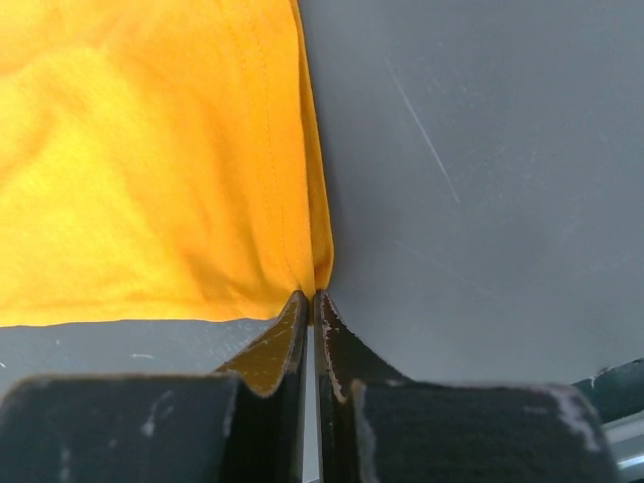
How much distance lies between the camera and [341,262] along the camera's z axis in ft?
0.493

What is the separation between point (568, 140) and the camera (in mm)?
126

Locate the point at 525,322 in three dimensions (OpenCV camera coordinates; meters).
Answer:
(0.076, 0.029, 0.146)

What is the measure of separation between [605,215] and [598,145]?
0.024 meters

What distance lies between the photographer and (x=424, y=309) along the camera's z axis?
0.494 ft

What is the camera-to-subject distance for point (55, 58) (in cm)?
13.8

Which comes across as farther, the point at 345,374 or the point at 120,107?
the point at 120,107

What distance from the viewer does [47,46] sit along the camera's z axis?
14.0 centimetres

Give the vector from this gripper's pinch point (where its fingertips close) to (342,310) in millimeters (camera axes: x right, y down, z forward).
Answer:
(12, 6, 7)

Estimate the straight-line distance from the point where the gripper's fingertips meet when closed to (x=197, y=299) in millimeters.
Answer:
47

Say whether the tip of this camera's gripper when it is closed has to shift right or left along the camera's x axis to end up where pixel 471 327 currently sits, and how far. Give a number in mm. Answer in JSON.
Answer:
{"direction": "right", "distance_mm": 61}

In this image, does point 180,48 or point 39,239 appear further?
point 39,239

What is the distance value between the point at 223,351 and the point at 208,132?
9.1 centimetres

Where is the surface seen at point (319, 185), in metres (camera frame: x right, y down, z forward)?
(-0.001, -0.021, 0.140)

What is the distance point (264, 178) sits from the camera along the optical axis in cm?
14.3

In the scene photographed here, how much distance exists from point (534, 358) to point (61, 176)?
0.642 feet

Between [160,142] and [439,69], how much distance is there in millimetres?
100

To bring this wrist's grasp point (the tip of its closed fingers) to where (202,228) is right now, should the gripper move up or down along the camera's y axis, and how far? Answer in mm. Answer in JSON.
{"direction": "up", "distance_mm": 26}

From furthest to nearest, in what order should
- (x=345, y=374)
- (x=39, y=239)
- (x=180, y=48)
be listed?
(x=39, y=239), (x=180, y=48), (x=345, y=374)

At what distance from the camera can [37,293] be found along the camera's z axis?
0.172 meters

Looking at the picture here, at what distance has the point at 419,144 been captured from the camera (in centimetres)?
13.4

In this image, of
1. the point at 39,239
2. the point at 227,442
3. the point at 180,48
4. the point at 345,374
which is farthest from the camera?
the point at 39,239

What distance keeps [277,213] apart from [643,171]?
122mm

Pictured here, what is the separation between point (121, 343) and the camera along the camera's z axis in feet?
0.579

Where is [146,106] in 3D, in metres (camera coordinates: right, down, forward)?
(-0.063, -0.050, 0.140)

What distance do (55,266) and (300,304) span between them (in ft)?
0.375
